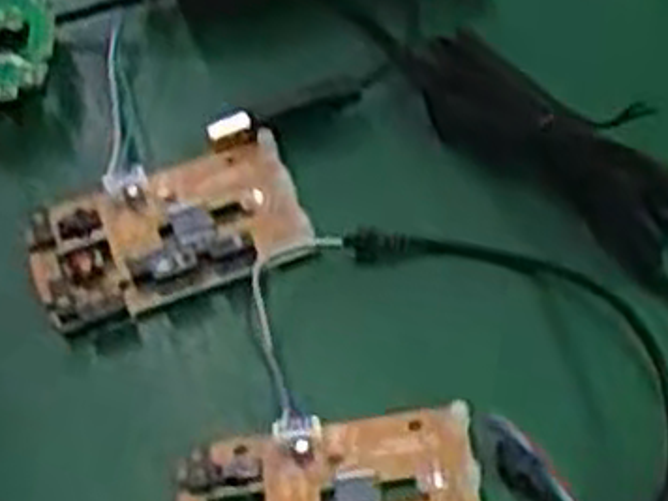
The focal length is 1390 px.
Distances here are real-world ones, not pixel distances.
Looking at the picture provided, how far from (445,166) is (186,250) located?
85 mm

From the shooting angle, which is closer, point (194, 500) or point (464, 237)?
point (194, 500)

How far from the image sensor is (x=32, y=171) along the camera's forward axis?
0.462 m

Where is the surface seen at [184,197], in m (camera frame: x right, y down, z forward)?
(-0.045, -0.016, 0.432)

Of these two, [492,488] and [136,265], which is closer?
[492,488]

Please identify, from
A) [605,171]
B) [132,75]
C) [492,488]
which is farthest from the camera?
[132,75]

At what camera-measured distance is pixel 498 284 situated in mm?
407

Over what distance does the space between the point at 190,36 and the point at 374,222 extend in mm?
101

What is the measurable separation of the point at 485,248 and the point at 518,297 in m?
0.018

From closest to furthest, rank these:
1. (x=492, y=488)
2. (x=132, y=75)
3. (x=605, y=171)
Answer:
1. (x=492, y=488)
2. (x=605, y=171)
3. (x=132, y=75)

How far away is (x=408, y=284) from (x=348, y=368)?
0.032 metres

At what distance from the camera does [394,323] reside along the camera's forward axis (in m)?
0.415

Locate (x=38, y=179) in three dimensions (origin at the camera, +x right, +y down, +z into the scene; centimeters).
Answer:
(-9.4, -2.3, 46.1)

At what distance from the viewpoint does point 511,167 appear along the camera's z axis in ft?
1.407

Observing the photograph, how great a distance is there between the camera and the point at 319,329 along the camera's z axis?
42.1 cm

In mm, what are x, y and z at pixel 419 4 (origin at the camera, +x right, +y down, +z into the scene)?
(28, -81, 465)

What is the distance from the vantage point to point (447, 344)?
410 mm

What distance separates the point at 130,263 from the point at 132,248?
1.0 centimetres

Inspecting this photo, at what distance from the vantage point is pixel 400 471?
373 millimetres

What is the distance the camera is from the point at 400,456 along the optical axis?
1.226 feet

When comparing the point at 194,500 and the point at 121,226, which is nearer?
the point at 194,500

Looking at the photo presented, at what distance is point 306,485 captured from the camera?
1.229 ft

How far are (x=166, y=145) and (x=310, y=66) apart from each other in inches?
2.13
